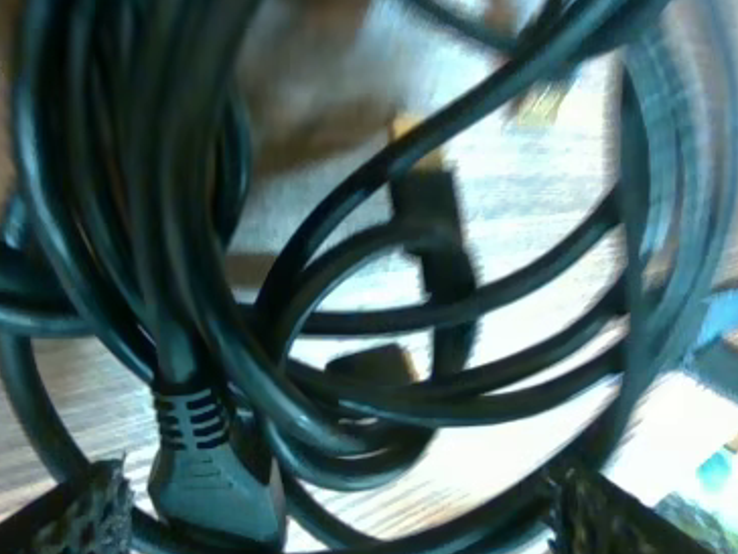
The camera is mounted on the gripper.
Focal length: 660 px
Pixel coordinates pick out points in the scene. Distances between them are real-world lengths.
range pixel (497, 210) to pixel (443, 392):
9.0 cm
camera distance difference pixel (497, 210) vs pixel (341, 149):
5.4 cm
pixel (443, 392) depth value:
12.0 cm
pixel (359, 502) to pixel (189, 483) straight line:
13.0 cm
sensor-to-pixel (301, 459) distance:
10.8 cm
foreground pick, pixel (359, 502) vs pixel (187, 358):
Pixel (187, 358)
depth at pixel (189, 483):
10.1 cm
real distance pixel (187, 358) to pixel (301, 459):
2.8 cm
